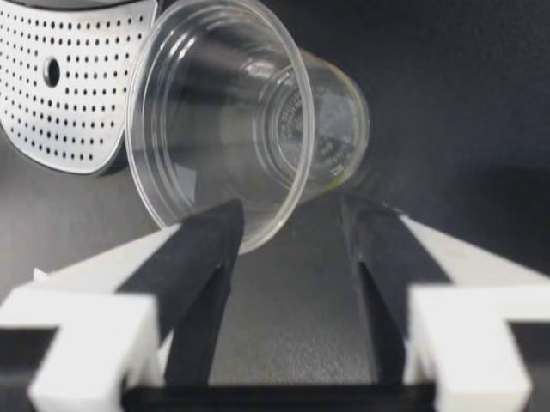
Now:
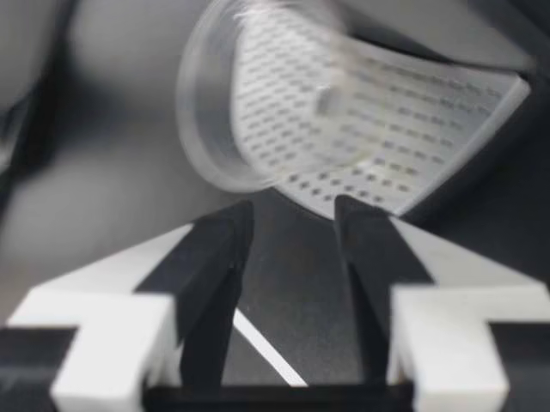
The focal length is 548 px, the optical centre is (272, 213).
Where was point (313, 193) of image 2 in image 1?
[63, 157]
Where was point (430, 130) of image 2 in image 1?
[112, 66]
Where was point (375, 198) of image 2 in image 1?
[99, 141]
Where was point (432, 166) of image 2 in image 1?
[123, 95]
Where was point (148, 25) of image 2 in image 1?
out of view
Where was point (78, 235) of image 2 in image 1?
out of view
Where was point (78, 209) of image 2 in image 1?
out of view
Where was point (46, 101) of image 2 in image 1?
out of view
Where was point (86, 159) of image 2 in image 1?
out of view
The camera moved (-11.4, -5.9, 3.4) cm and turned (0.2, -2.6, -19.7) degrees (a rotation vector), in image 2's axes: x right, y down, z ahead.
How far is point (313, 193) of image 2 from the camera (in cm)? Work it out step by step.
In image 1: (63, 157)
Lens distortion: small
Without the rotation = (63, 157) rotated by (-0.2, 2.6, 19.7) degrees = (121, 98)
Parallax in x = 121 − 313 = -192 px
Pixels from centre = 121 − 272 = -151 px
Depth = (focal length × move right − pixels from centre × move ahead) / parallax = (548 × (-11.4) − (-151) × 3.4) / (-192) = (-6247.2 − (-513.4)) / (-192) = -5733.8 / (-192) = 29.9 cm
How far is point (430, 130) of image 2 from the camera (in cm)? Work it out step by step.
In image 1: (112, 66)
Lens distortion: small
Without the rotation = (112, 66) rotated by (-0.2, 2.6, 19.7) degrees = (196, 29)
Parallax in x = 196 − 430 = -234 px
Pixels from centre = 196 − 272 = -76 px
Depth = (focal length × move right − pixels from centre × move ahead) / parallax = (548 × (-11.4) − (-76) × 3.4) / (-234) = (-6247.2 − (-258.4)) / (-234) = -5988.8 / (-234) = 25.6 cm
